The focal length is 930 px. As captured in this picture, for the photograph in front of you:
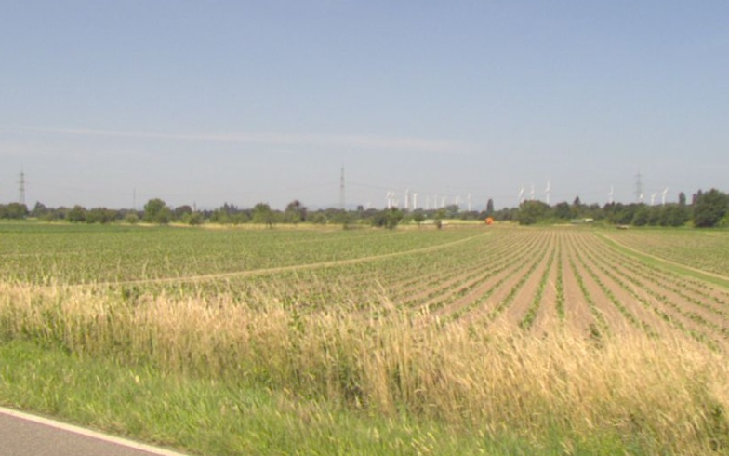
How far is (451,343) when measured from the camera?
1473cm

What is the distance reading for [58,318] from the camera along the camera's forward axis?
34.4 feet

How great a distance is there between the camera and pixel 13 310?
10520 mm

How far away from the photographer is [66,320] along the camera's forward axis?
10.4 metres

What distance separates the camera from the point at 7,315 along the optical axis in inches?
414

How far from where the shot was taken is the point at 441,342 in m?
14.9
